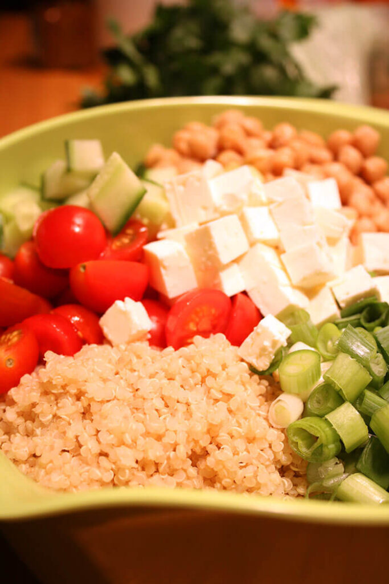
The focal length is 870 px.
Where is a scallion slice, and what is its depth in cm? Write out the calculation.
Pixel: (347, 376)
Edge pixels: (335, 359), (360, 393)
Apparent span = √((360 - 335)² + (393 - 359)²) = 42 px
Physical span ≈ 1.2 cm
Depth = focal length · physical span / apparent span = 870 · 1.2 / 42 = 24.9 cm
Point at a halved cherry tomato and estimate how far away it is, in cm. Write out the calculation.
Pixel: (107, 282)
Edge pixels: (70, 287), (148, 276)
Apparent span = √((148 - 70)² + (287 - 276)²) = 79 px
Physical span ≈ 2.4 cm
Depth = focal length · physical span / apparent span = 870 · 2.4 / 79 = 26.4 cm
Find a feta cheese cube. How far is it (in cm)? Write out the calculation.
Pixel: (169, 267)
Edge pixels: (154, 241), (184, 292)
Apparent span = √((184 - 154)² + (292 - 241)²) = 59 px
Physical span ≈ 1.9 cm
Depth = focal length · physical span / apparent span = 870 · 1.9 / 59 = 28.0 cm
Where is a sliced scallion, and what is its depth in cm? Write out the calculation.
Pixel: (299, 372)
Edge pixels: (291, 393), (310, 349)
Apparent span = √((310 - 291)² + (393 - 349)²) = 48 px
Physical span ≈ 1.3 cm
Depth = focal length · physical span / apparent span = 870 · 1.3 / 48 = 23.6 cm
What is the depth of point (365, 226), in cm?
30.7
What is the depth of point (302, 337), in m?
0.259
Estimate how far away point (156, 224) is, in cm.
29.3
